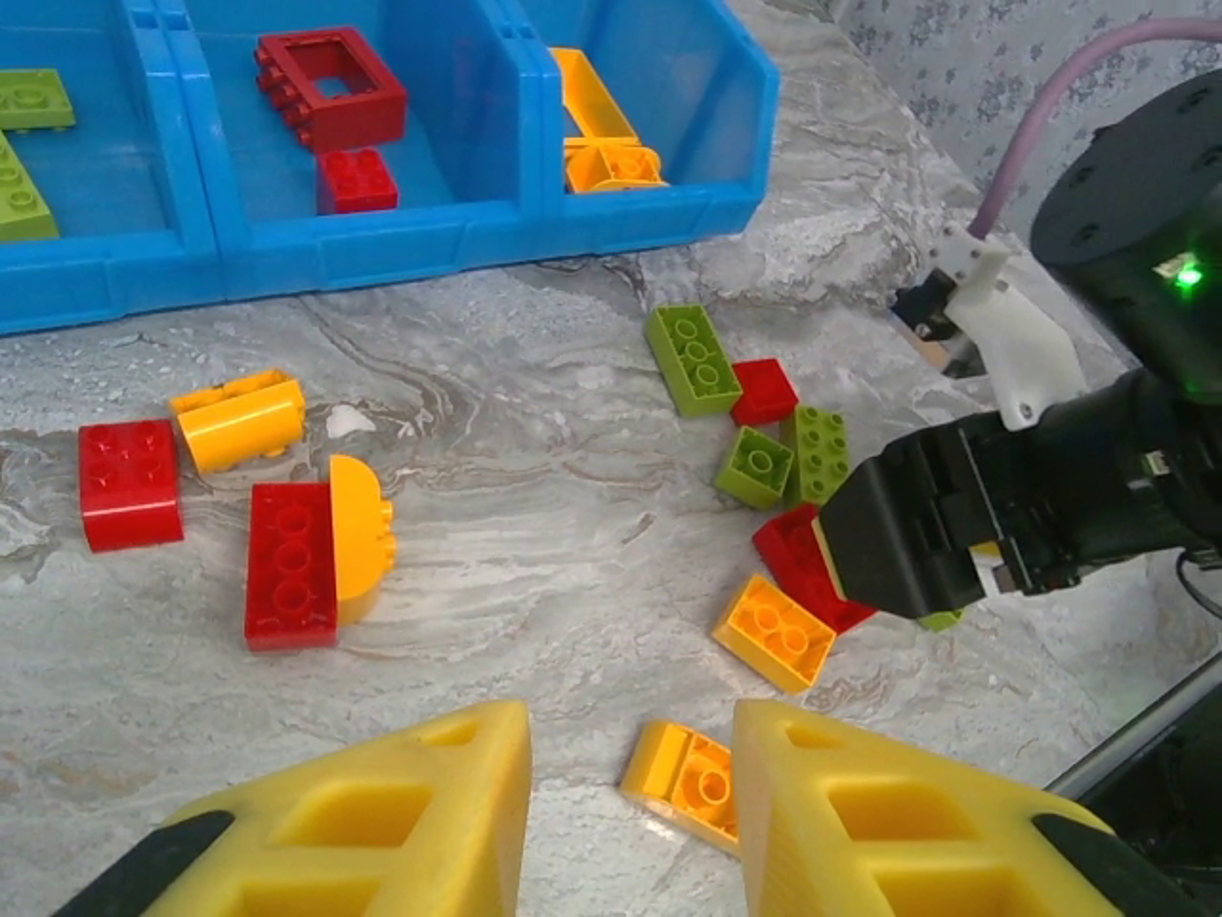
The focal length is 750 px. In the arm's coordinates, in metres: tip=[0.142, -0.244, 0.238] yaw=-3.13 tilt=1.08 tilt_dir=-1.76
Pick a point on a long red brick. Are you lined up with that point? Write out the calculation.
Long red brick: at (291, 564)
Where the gripper would land if it went straight down: (419, 884)
Gap right in the image ≈ -0.068 m
Gap up in the image ≈ 0.105 m
Image right, in the arm's axes = (cos(yaw), sin(yaw)) = (cos(-3.13), sin(-3.13)) = (-1.000, -0.012)
Image up, in the arm's axes = (-sin(yaw), cos(yaw)) = (0.012, -1.000)
Move = gap right × image right + gap up × image up = -0.068 × (-1.000, -0.012) + 0.105 × (0.012, -1.000) = (0.069, -0.104) m
New position = tip + move = (0.142, -0.244) + (0.069, -0.104) = (0.211, -0.348) m
Length of the move = √(0.069² + (-0.104)²) = 0.125 m
Lined up (within 0.02 m)? 0.125 ≥ 0.02, so no
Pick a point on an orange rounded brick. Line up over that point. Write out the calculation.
Orange rounded brick: at (241, 421)
Where the gripper would land if it went straight down: (419, 884)
Gap right in the image ≈ -0.099 m
Gap up in the image ≈ 0.158 m
Image right, in the arm's axes = (cos(yaw), sin(yaw)) = (cos(-3.13), sin(-3.13)) = (-1.000, -0.012)
Image up, in the arm's axes = (-sin(yaw), cos(yaw)) = (0.012, -1.000)
Move = gap right × image right + gap up × image up = -0.099 × (-1.000, -0.012) + 0.158 × (0.012, -1.000) = (0.101, -0.157) m
New position = tip + move = (0.142, -0.244) + (0.101, -0.157) = (0.243, -0.401) m
Length of the move = √(0.101² + (-0.157)²) = 0.187 m
Lined up already (within 0.02 m)? 0.187 ≥ 0.02, so no
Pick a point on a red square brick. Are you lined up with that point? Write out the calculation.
Red square brick: at (128, 482)
Where the gripper would land if it went straight down: (419, 884)
Gap right in the image ≈ -0.134 m
Gap up in the image ≈ 0.129 m
Image right, in the arm's axes = (cos(yaw), sin(yaw)) = (cos(-3.13), sin(-3.13)) = (-1.000, -0.012)
Image up, in the arm's axes = (-sin(yaw), cos(yaw)) = (0.012, -1.000)
Move = gap right × image right + gap up × image up = -0.134 × (-1.000, -0.012) + 0.129 × (0.012, -1.000) = (0.136, -0.127) m
New position = tip + move = (0.142, -0.244) + (0.136, -0.127) = (0.278, -0.371) m
Length of the move = √(0.136² + (-0.127)²) = 0.186 m
Lined up (within 0.02 m)? 0.186 ≥ 0.02, so no
